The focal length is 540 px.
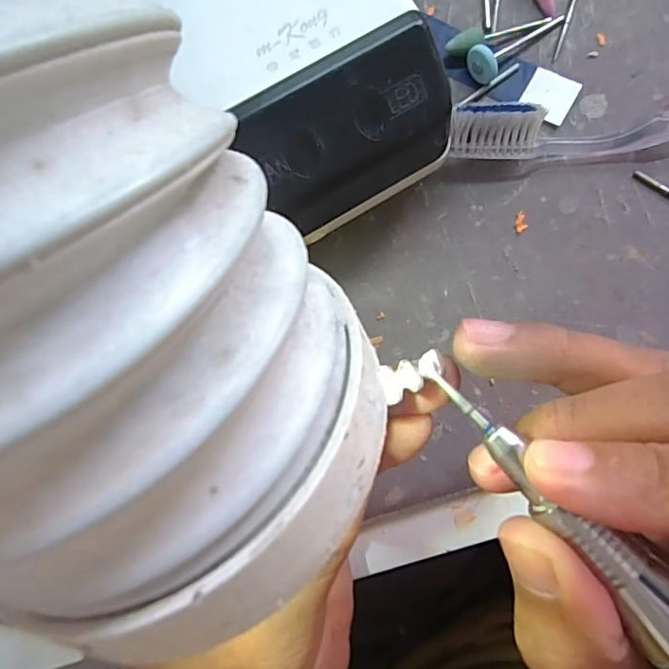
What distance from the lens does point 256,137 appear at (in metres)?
0.14

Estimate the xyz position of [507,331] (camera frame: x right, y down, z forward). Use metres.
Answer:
(0.040, -0.001, 0.120)

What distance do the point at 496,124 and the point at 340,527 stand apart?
0.524 feet

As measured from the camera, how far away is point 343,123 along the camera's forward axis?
0.15 meters

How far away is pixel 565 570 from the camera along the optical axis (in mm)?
103

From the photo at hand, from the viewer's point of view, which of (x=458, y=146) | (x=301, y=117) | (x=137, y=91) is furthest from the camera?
(x=458, y=146)

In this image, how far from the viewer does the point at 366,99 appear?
14.6 cm

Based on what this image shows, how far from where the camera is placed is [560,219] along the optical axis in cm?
19.6

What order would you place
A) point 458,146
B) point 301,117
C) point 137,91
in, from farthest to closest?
1. point 458,146
2. point 301,117
3. point 137,91

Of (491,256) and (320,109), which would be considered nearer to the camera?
(320,109)

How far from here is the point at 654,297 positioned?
0.621 feet

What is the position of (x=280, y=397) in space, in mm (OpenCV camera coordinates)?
(-6, 7, 65)

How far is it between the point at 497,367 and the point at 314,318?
6.0 centimetres

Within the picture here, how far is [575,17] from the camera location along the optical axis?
8.06 inches

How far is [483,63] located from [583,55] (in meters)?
0.04

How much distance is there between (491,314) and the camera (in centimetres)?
19.6

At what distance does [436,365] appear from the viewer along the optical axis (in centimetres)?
11.9

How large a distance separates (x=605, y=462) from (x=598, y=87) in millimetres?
169

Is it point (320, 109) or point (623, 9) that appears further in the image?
point (623, 9)

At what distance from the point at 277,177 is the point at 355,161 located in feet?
0.08

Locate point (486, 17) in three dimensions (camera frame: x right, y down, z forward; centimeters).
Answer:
(6.3, -13.0, 20.8)

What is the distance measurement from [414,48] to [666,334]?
0.441 ft
